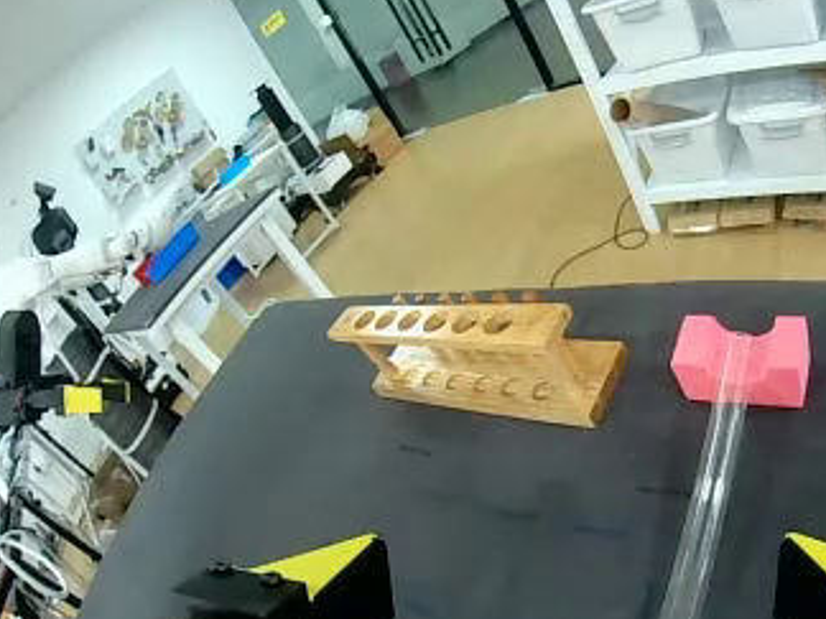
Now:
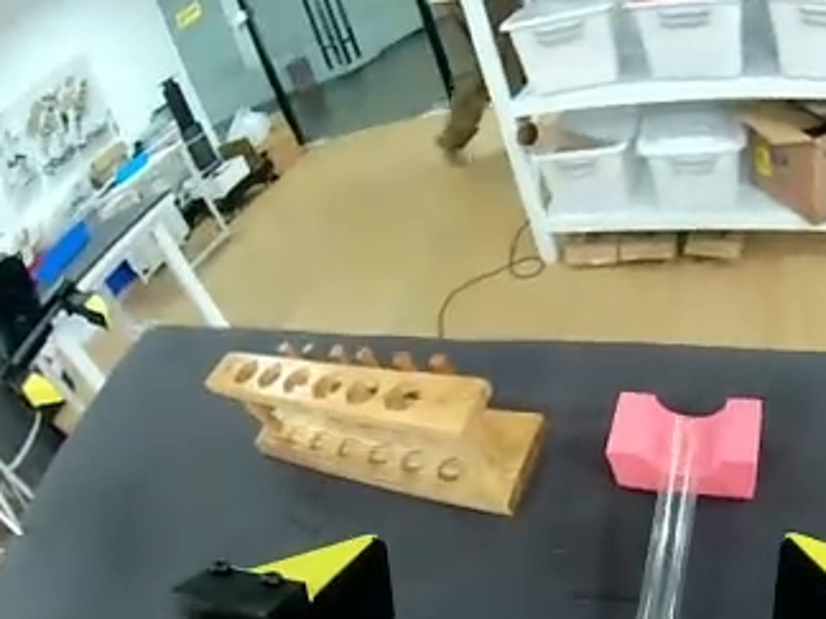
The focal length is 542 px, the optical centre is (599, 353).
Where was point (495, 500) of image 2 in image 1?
[580, 415]
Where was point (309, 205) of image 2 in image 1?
[415, 192]
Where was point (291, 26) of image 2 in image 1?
[379, 25]
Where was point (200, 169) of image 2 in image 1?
[302, 166]
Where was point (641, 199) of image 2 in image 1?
[737, 167]
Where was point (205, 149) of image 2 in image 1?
[306, 147]
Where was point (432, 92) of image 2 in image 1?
[526, 78]
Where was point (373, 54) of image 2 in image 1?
[463, 45]
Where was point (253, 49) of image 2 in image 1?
[343, 50]
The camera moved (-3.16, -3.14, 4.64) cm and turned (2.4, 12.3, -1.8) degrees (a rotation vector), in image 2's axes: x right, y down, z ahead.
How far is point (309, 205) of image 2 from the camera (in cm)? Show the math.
Same point in image 1: (415, 192)
Lens distortion: too large to triangulate
Depth ≈ 275.7 cm
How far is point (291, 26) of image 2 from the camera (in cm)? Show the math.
Same point in image 1: (379, 25)
Lens distortion: too large to triangulate
Depth ≈ 294.5 cm
